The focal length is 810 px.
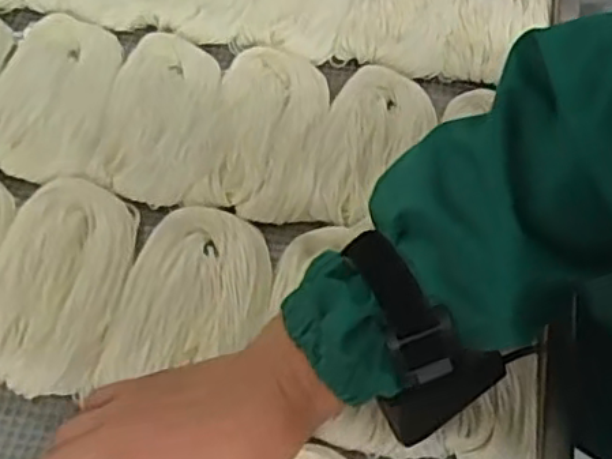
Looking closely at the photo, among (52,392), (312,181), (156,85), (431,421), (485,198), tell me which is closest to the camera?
(485,198)

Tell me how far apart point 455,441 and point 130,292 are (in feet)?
0.716

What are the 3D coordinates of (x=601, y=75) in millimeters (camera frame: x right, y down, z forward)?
(132, -69, 345)

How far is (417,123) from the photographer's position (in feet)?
1.921

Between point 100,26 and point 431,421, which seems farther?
point 100,26

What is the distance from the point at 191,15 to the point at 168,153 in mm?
131

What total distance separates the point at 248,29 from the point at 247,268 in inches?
8.28

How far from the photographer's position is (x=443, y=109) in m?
0.593

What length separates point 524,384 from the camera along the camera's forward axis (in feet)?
1.540

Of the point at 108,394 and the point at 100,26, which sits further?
the point at 100,26

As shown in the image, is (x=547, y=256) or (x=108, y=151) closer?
(x=547, y=256)

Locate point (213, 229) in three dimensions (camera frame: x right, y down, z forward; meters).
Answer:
(-0.059, 0.000, 0.545)

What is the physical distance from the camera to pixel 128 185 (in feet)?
1.816

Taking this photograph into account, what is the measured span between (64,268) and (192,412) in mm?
168

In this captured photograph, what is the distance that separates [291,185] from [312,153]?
0.112 ft

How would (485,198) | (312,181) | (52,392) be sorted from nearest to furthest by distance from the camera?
(485,198) → (52,392) → (312,181)

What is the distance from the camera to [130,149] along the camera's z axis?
57.2 centimetres

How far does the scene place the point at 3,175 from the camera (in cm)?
57.0

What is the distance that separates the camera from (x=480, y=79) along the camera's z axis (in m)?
0.613

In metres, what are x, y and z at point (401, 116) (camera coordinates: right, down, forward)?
(0.071, -0.083, 0.589)

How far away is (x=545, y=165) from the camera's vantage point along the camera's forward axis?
1.181ft

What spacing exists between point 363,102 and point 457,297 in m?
0.250

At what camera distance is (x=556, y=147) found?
0.357 metres
